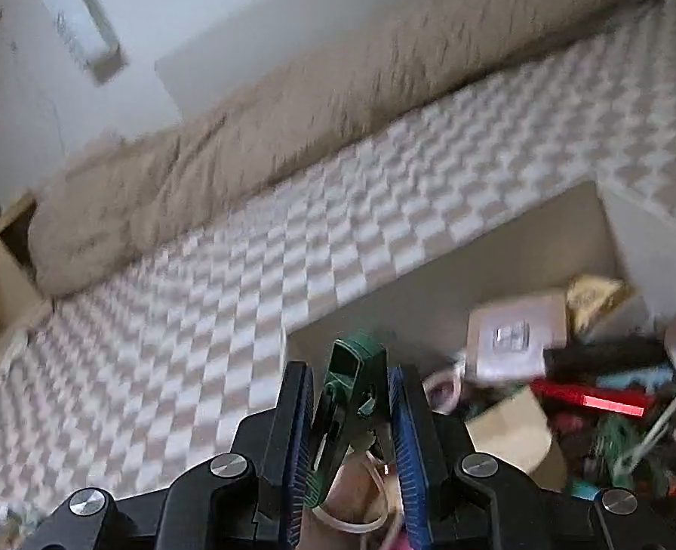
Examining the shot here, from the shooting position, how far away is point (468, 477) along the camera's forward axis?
7.5 cm

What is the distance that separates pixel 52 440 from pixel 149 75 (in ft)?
3.313

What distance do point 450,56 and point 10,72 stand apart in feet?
4.361

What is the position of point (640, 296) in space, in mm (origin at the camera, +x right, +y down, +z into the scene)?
(200, 16, 263)

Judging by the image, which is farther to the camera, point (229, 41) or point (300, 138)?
point (229, 41)

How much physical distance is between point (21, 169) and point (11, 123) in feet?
0.540

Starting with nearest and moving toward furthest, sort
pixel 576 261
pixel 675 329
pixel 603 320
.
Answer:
pixel 675 329 < pixel 603 320 < pixel 576 261

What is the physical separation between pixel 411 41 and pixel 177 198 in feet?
2.095

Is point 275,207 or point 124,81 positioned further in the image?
point 124,81

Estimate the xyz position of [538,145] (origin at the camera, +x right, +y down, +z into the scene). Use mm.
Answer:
(279, -179, 591)

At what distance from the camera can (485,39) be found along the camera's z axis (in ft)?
2.693

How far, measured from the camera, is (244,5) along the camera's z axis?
1.092 meters

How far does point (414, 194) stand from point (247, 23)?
80.8 centimetres

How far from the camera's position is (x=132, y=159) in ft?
3.676

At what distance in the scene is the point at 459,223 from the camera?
549 mm

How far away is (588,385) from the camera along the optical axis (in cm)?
23.4

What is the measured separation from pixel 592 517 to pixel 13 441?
90.5 cm

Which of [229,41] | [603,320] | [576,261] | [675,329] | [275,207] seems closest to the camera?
[675,329]

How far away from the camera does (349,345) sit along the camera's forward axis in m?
0.105

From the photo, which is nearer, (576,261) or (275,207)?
(576,261)

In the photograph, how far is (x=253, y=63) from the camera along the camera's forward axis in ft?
3.868

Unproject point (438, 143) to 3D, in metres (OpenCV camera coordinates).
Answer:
(0.173, -0.226, 0.768)

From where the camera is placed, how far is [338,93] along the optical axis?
0.932m
